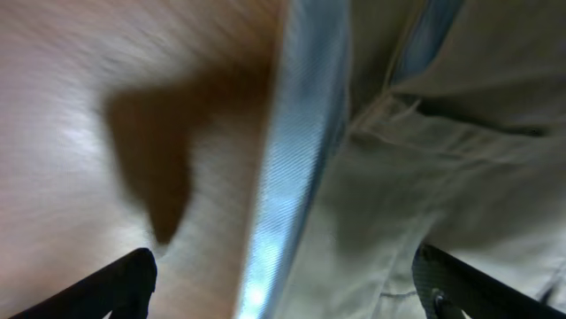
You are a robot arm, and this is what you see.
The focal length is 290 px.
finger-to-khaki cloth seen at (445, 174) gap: 70 mm
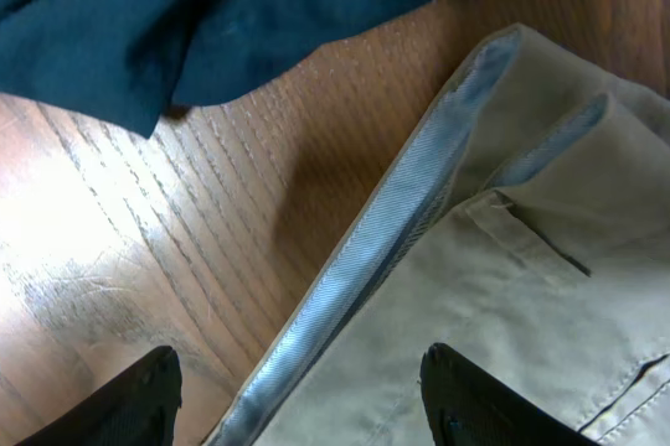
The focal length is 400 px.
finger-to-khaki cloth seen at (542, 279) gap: 114 mm
